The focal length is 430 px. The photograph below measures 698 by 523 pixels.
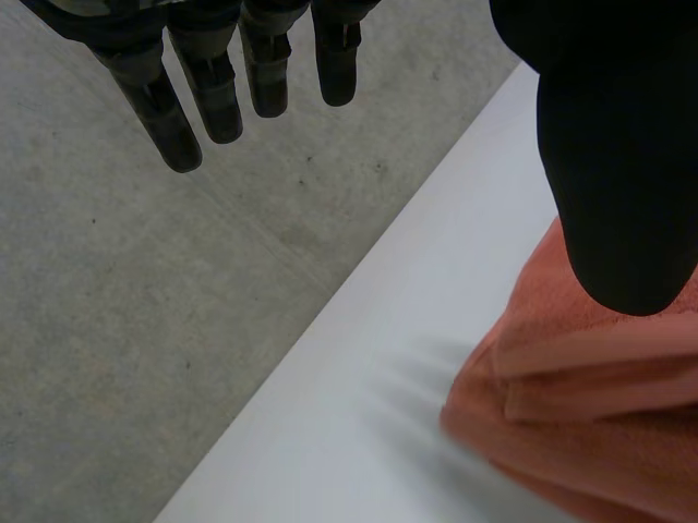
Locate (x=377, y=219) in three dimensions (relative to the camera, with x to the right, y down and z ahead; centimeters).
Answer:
(4.6, -7.5, 70.2)

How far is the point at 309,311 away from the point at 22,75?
1.569ft

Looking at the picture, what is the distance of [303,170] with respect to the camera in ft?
2.157

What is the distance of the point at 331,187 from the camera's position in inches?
26.49

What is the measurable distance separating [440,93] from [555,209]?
0.476 meters

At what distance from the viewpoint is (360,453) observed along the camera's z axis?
316 millimetres

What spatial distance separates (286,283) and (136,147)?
0.277m

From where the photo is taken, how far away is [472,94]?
77.4 cm

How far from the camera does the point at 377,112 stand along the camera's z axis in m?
0.705

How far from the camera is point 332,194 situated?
67.4cm

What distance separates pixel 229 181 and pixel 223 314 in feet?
0.629

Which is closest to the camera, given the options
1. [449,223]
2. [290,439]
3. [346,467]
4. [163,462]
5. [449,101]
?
[346,467]

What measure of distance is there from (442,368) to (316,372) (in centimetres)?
21.3

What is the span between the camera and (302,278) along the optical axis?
655mm

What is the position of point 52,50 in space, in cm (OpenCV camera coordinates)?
(-37.7, -27.3, 53.9)

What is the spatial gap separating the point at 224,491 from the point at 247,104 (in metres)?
0.508

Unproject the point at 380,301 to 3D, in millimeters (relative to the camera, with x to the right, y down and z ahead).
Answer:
(35, 42, 497)

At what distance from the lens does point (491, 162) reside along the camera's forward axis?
1.767ft

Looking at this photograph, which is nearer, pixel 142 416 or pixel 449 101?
pixel 142 416

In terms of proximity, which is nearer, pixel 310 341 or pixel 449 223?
pixel 449 223

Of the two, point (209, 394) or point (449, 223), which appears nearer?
point (449, 223)

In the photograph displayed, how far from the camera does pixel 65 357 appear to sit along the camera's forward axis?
539 millimetres

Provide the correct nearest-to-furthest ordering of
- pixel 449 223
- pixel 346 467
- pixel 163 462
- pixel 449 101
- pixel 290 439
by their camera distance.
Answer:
pixel 346 467
pixel 290 439
pixel 449 223
pixel 163 462
pixel 449 101
